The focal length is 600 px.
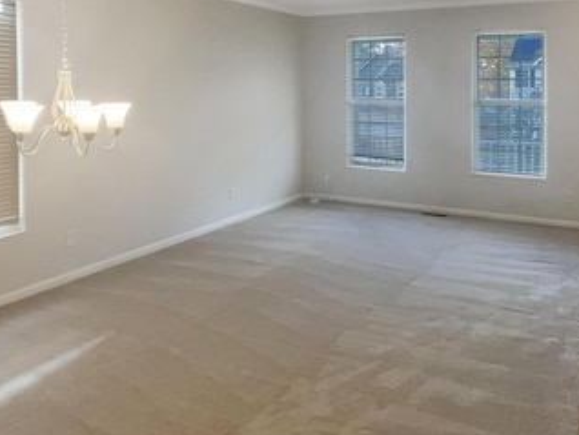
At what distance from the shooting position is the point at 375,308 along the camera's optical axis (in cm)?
416

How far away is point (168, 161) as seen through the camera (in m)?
6.05

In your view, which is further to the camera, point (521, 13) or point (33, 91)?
point (521, 13)

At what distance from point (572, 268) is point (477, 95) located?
2.72m

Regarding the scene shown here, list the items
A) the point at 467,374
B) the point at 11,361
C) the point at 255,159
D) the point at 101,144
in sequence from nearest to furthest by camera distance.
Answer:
the point at 467,374, the point at 11,361, the point at 101,144, the point at 255,159

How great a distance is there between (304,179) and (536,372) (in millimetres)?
5468

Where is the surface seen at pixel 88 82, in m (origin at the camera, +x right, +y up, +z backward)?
(-1.58, 1.09, -5.13)

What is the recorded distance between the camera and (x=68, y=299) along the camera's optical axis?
15.5 feet

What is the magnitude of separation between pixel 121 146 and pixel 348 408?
353 cm

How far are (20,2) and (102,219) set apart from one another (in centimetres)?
179

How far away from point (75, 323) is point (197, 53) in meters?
3.14

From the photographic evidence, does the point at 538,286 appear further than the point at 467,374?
Yes

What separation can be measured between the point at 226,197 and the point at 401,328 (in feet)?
11.5

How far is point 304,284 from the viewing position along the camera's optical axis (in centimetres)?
475

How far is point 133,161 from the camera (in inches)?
224

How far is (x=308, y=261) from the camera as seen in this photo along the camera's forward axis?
5.36 metres

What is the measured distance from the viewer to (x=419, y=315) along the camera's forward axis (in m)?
3.97

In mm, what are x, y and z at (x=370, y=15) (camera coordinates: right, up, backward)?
(1029, 2526, -7348)

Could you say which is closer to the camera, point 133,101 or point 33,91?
point 33,91

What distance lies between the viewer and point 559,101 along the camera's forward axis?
6.13 m

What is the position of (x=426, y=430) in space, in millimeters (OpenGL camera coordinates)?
(618, -947, -2623)

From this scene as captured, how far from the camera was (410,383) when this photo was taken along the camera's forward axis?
120 inches

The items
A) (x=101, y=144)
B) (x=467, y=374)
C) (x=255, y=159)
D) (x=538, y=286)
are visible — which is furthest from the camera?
(x=255, y=159)
